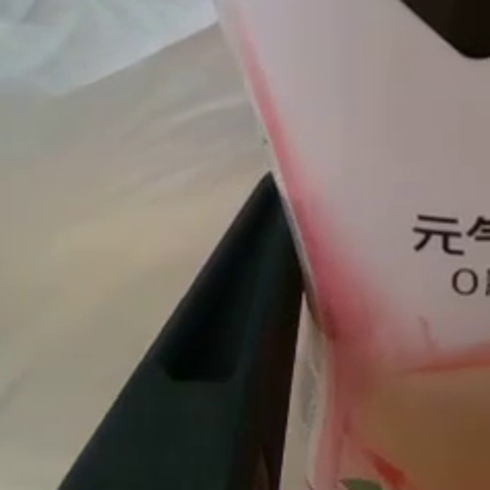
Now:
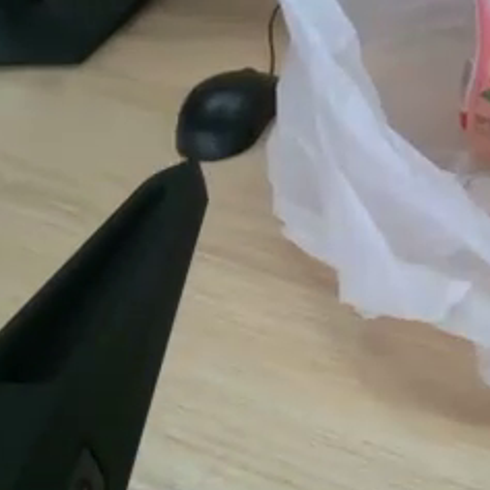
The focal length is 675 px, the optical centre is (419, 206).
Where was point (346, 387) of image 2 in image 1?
out of view
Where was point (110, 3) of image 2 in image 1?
out of view
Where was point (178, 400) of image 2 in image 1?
out of view
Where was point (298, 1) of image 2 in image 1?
out of view
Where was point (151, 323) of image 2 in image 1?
on the gripper
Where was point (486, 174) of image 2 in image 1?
out of view
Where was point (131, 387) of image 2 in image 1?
on the gripper
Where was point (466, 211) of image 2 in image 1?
out of view
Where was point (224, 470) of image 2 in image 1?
out of view
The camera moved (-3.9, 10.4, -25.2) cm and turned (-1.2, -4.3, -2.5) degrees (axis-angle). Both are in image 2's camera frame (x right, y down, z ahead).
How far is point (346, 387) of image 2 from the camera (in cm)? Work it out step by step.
Match in image 1: out of view, so can't triangulate
Estimated depth ≈ 27.4 cm
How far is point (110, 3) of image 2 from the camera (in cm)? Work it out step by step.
Match in image 1: out of view, so can't triangulate
Estimated depth ≈ 59.7 cm
